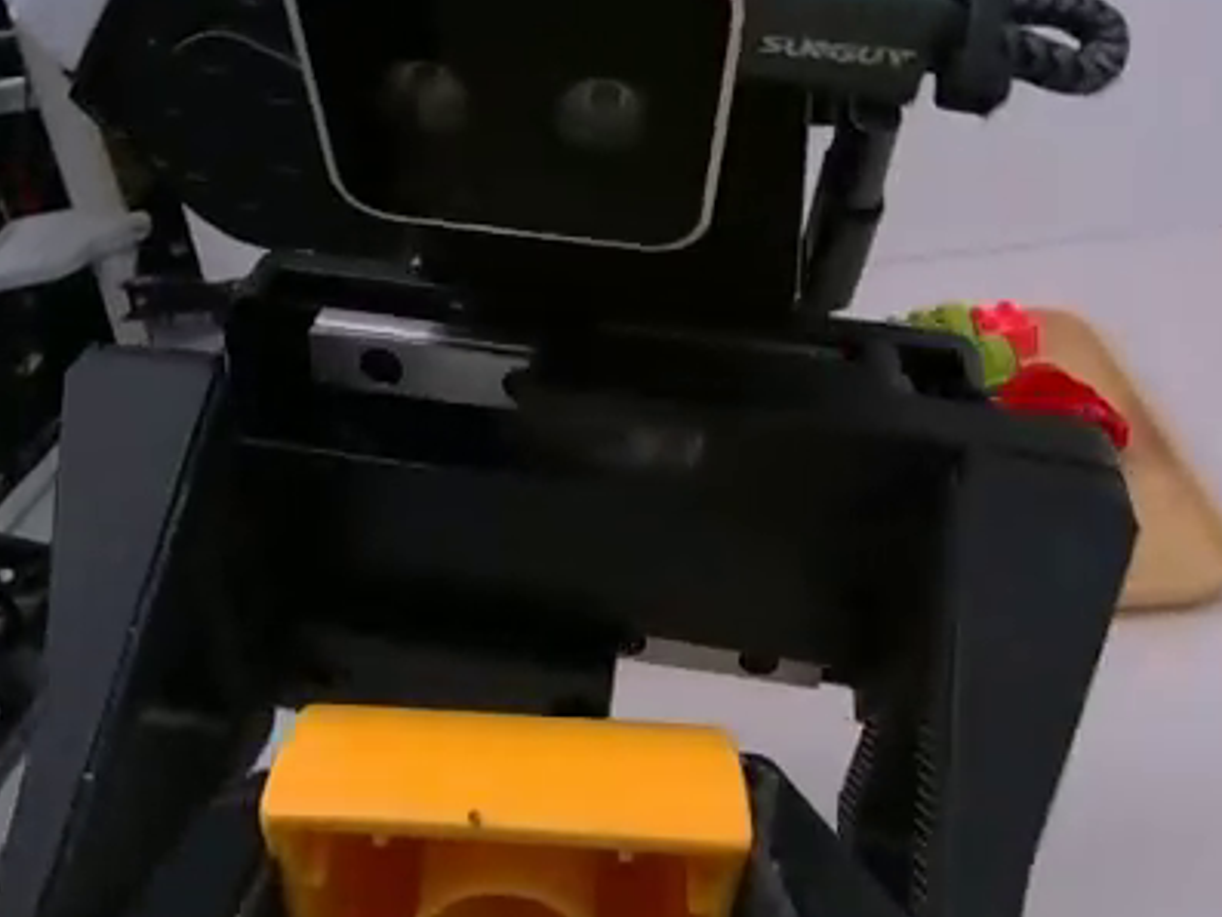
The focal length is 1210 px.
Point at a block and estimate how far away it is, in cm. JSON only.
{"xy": [509, 783], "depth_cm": 8.0}
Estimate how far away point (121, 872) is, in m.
0.120
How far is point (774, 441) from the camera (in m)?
0.146
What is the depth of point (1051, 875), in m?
0.374
